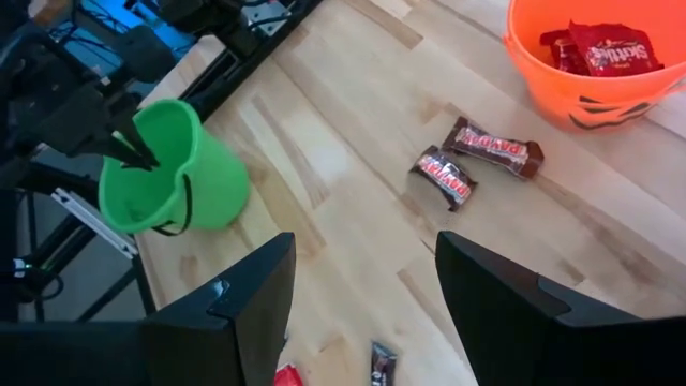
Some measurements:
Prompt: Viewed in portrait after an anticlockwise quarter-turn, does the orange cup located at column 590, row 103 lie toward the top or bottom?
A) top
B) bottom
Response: A

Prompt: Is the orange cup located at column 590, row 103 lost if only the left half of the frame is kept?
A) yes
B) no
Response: A

